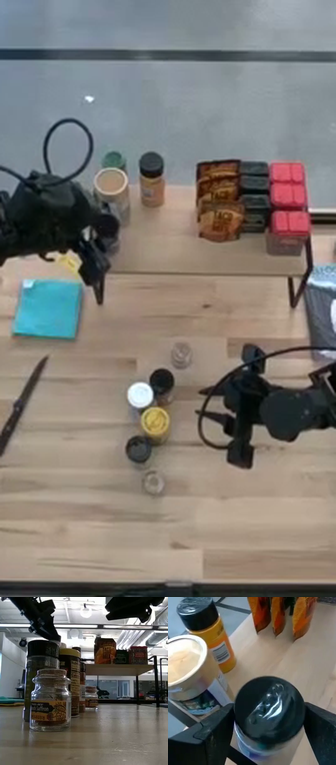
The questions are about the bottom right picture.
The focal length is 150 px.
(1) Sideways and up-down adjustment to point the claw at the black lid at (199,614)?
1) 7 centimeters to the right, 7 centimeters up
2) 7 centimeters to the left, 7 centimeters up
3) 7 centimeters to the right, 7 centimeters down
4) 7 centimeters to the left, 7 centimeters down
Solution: 2) 7 centimeters to the left, 7 centimeters up
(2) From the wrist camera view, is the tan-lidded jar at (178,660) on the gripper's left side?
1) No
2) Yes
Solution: 2) Yes
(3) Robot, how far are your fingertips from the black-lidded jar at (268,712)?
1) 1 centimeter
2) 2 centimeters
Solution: 2) 2 centimeters
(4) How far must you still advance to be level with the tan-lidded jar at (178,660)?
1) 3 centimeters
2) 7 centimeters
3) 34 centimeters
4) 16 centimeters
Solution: 1) 3 centimeters
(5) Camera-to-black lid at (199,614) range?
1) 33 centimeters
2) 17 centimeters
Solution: 2) 17 centimeters
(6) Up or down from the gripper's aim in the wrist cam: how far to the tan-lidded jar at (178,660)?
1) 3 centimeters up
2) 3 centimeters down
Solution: 1) 3 centimeters up
